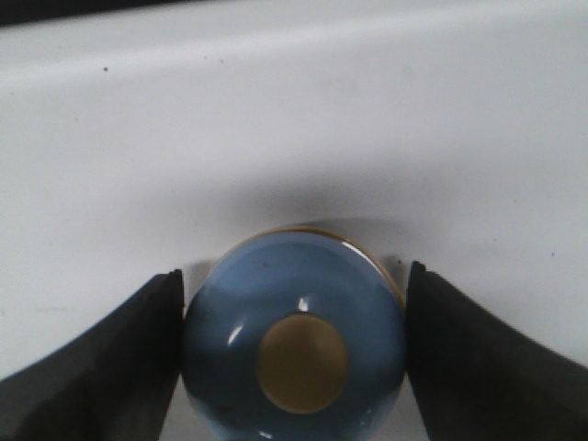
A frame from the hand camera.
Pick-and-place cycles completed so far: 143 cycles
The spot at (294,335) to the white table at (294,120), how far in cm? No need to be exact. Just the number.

7

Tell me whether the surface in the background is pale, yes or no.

yes, it is

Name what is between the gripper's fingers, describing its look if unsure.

a round, shiny blue object

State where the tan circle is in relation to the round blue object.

on the round blue object

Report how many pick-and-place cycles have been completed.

So far, 143 cycles have been completed.

